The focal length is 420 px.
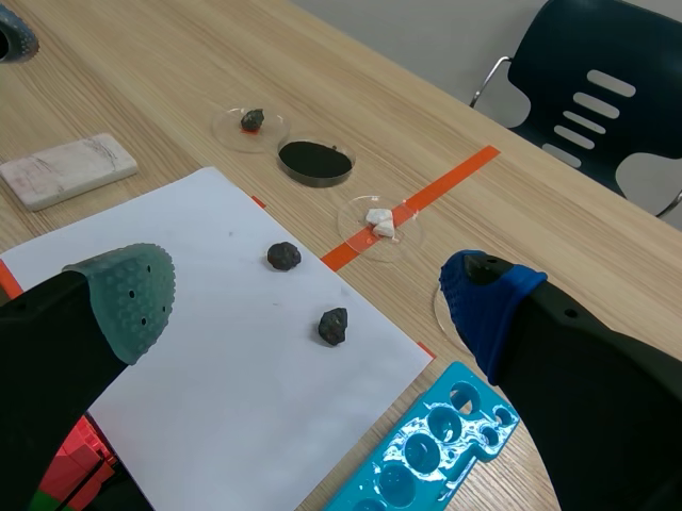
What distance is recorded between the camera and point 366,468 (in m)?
0.212

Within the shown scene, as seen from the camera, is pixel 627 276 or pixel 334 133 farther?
pixel 334 133

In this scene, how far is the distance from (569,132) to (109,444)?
46.57 inches

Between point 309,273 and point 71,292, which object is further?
point 309,273

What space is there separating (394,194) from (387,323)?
6.59 inches

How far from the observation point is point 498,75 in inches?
44.91

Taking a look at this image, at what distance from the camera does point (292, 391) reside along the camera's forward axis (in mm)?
306

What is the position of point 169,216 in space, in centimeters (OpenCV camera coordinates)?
(-16.7, -3.5, 39.0)

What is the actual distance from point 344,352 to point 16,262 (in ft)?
0.902

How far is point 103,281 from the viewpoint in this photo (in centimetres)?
9.3

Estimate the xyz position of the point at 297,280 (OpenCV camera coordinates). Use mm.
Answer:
(-44, 24, 369)

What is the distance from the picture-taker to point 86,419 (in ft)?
0.882

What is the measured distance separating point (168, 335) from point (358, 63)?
0.515 m

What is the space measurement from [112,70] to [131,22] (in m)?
0.144

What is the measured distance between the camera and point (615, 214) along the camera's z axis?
1.689 ft

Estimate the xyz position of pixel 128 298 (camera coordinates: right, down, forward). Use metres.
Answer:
(-0.054, 0.011, 0.102)

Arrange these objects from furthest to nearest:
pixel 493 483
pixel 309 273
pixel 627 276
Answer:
pixel 627 276 > pixel 309 273 > pixel 493 483

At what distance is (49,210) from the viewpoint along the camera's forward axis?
370mm

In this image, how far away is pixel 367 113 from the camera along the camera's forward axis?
56.3 cm

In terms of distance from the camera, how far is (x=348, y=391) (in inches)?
12.33

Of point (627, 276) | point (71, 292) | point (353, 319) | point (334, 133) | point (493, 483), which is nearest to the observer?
point (71, 292)

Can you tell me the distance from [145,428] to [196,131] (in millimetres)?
330

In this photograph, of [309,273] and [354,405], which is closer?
[354,405]
